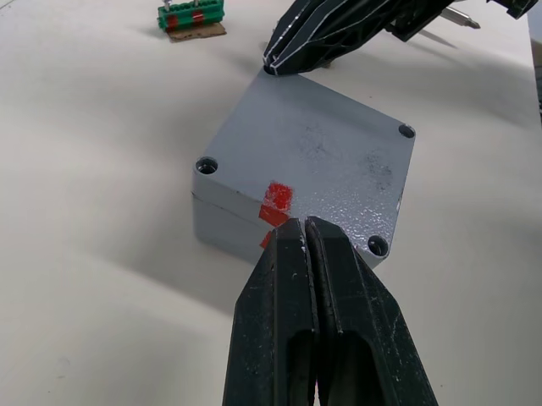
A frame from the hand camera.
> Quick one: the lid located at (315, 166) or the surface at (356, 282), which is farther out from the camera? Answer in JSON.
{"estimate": "lid located at (315, 166)"}
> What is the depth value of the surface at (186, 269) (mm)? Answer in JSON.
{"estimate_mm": 142}
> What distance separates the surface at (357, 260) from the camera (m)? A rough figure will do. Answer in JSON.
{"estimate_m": 0.07}
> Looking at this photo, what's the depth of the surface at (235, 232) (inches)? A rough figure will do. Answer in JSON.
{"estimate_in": 5}
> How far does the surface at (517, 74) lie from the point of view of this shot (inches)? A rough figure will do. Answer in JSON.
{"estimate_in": 12}
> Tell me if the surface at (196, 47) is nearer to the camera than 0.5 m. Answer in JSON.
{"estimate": true}
